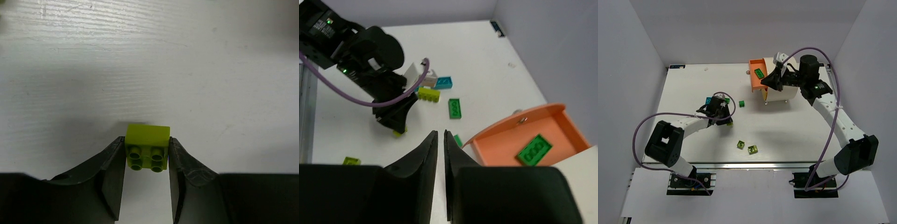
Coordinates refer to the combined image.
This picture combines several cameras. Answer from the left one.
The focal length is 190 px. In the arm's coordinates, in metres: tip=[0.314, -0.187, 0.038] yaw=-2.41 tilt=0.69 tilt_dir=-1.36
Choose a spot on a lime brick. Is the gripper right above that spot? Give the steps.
Lime brick: pixel (147, 148)
Spot straight below the gripper: (147, 141)
Offset right in the image: about -0.004 m
Offset up in the image: about 0.001 m
Image right, in the arm's axes = (cos(yaw), sin(yaw)) = (cos(-2.41), sin(-2.41)) = (-0.744, -0.668)
Image up, in the arm's axes = (-sin(yaw), cos(yaw)) = (0.668, -0.744)
Move = offset right * image right + offset up * image up = -0.004 * (-0.744, -0.668) + 0.001 * (0.668, -0.744) = (0.004, 0.002) m
Target = tip + move = (0.314, -0.187) + (0.004, 0.002) = (0.318, -0.185) m
Distance to move = sqrt(0.004^2 + 0.002^2) = 0.004 m
Lined up (within 0.02 m)? 0.004 < 0.02, so yes
